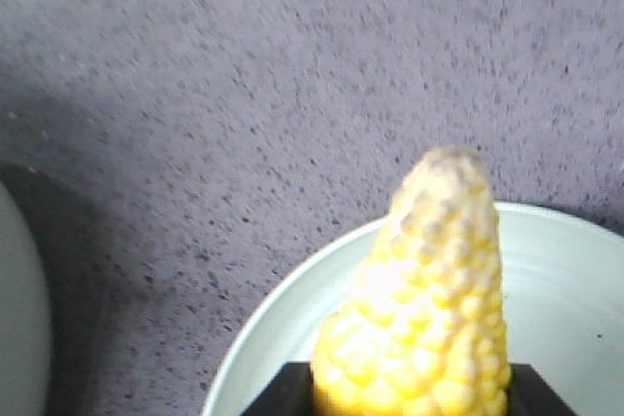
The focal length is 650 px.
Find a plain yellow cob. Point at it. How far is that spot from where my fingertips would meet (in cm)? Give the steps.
Where the fingertips would meet: at (409, 411), depth ≈ 12.0 cm
Plain yellow cob: at (408, 365), depth ≈ 9.8 cm
Ahead = object depth − fingertip depth = 9.8 − 12.0 = -2.2 cm
Right of the fingertips ≈ 0.0 cm
Down from the fingertips ≈ -1.3 cm
Total distance = √(ahead² + right² + down²) = √((-2.2)² + 0.0² + (-1.3)²) = 2.6 cm
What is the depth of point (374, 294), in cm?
10.2
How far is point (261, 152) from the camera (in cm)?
28.9
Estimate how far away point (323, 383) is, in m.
0.104
